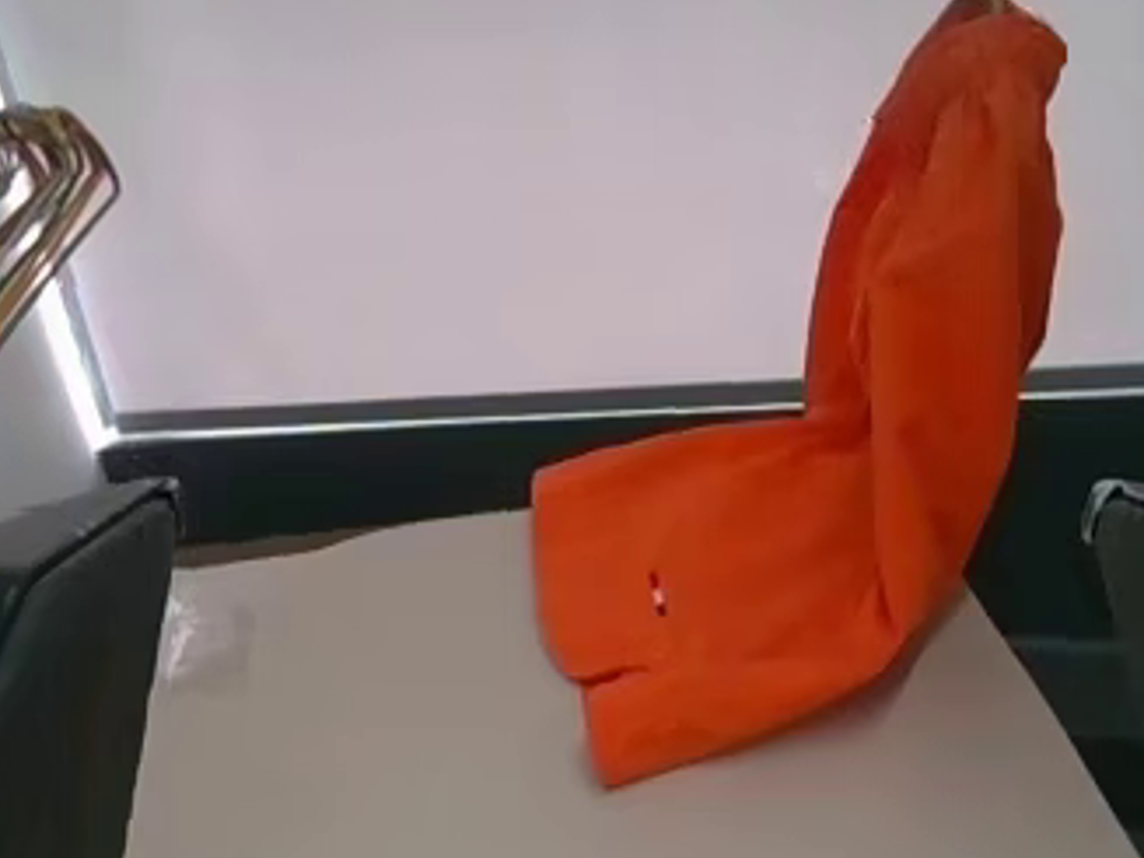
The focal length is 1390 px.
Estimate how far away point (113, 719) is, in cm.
8.9
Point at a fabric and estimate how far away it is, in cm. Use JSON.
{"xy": [736, 576], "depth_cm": 62.3}
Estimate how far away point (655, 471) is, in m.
0.729
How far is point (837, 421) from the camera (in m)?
0.682
